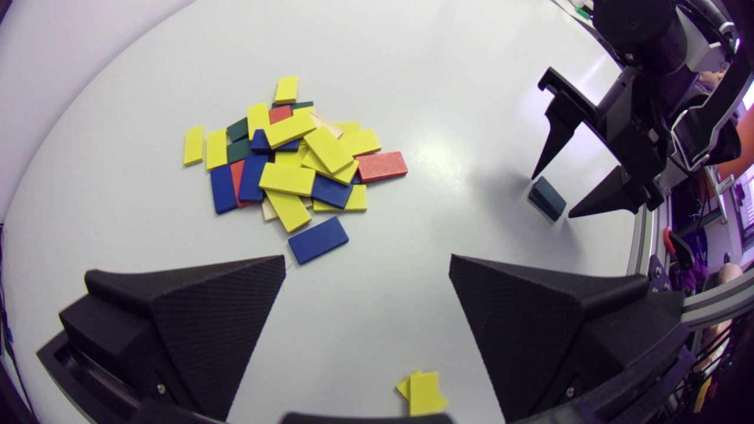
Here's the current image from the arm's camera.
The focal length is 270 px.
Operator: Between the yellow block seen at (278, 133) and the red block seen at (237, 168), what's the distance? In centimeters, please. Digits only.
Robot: 4.8
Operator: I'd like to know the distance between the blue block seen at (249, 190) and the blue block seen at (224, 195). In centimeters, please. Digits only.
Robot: 2.6
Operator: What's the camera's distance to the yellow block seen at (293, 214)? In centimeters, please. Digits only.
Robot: 19.8
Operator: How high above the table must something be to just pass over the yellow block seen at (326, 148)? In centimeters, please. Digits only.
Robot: 2.4
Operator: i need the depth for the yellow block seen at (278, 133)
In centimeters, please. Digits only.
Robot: 21.1
